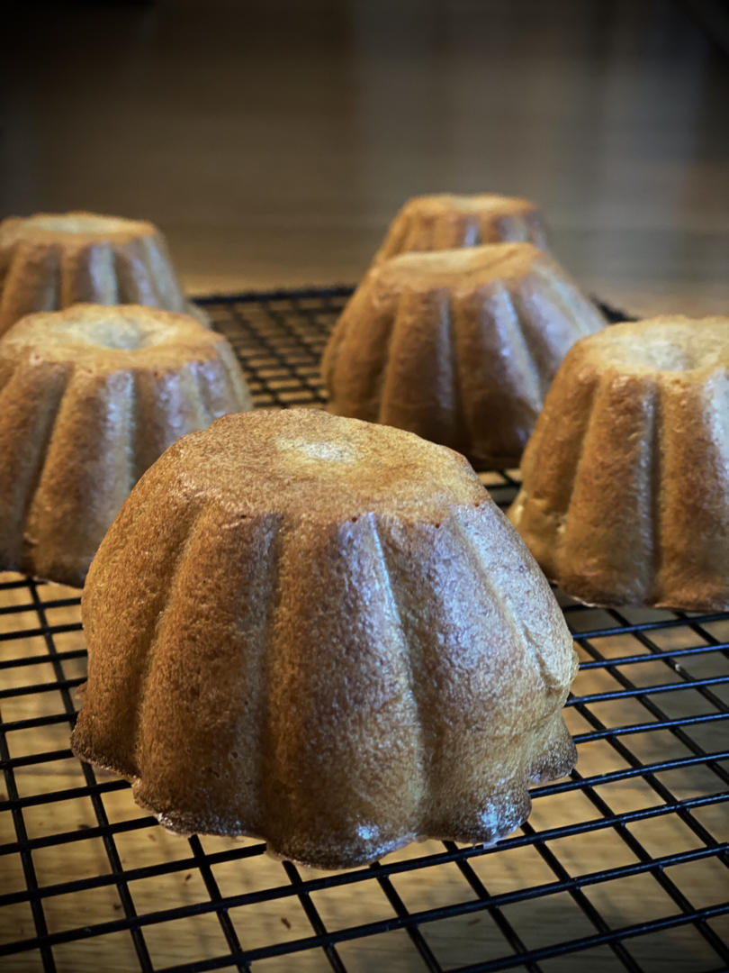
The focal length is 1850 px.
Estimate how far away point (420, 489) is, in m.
0.298
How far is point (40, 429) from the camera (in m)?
0.378
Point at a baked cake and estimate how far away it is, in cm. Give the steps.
Pixel: (320, 642)
Edge pixels: (92, 564), (573, 747)
Span in pixels = sqrt((573 - 92)**2 + (747 - 564)**2) = 515 px
True span ~ 8.1 cm
Depth = focal length * true span / span in pixels = 1850 * 8.1 / 515 = 29.1 cm
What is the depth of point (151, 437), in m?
0.381
